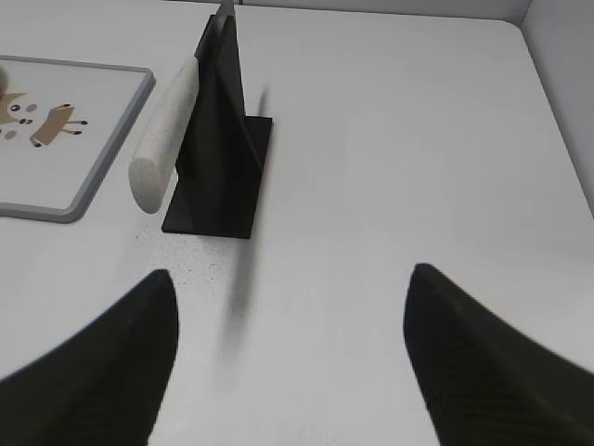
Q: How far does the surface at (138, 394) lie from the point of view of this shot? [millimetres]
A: 90 millimetres
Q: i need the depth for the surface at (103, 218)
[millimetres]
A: 412 millimetres
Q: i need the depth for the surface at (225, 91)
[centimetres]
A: 37.1 centimetres
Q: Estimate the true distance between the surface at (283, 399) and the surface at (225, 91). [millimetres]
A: 238 millimetres
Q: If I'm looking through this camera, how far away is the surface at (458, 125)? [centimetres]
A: 49.2 centimetres
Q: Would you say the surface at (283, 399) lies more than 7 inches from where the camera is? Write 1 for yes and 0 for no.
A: 1
